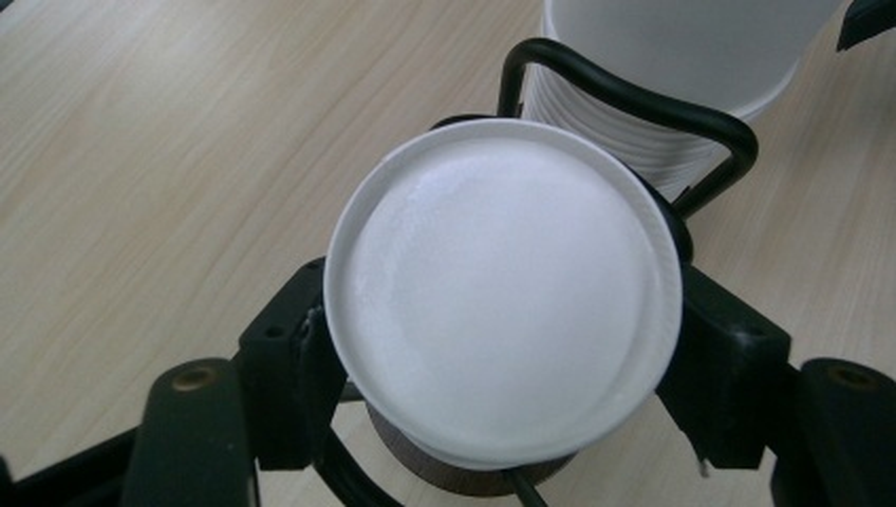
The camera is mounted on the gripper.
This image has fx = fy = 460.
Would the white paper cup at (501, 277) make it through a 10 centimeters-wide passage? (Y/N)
Y
